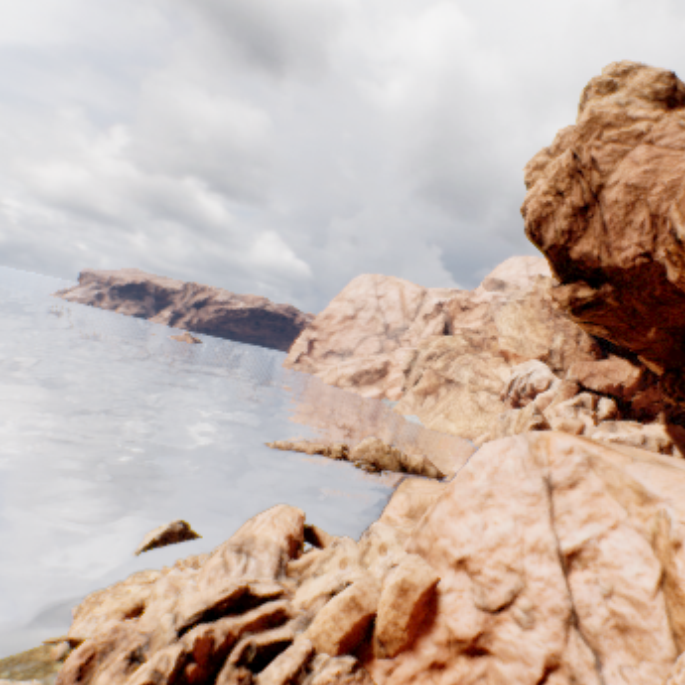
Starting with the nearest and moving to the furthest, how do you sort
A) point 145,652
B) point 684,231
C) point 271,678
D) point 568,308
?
point 684,231, point 271,678, point 145,652, point 568,308

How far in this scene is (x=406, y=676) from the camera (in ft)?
51.8

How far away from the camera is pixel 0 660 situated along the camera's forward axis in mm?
21869

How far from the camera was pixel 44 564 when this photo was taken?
29.0m

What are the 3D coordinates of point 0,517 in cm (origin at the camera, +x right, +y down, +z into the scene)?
(-1582, 825, 3332)

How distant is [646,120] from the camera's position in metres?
41.6

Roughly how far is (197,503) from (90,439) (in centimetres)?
1452

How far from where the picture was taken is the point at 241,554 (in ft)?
66.7

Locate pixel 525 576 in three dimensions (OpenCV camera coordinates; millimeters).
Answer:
(4486, 5642, 14965)

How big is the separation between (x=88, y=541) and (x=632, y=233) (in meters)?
35.8

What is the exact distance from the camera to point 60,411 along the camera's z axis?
58.3 m

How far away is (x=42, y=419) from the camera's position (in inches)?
2140

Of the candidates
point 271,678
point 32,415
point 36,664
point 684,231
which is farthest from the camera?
point 32,415

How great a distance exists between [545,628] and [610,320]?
35.1 metres

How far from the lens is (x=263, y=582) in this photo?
18407mm

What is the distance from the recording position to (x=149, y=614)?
1982 cm

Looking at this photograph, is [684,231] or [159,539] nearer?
[684,231]

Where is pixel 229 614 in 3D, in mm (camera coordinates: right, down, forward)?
(-2720, 6928, 17049)

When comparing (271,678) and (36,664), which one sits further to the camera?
(36,664)

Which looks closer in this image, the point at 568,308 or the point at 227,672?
the point at 227,672

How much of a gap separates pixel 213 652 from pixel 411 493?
748cm

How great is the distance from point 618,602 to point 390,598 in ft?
18.1

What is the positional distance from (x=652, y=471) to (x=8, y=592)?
23783 mm
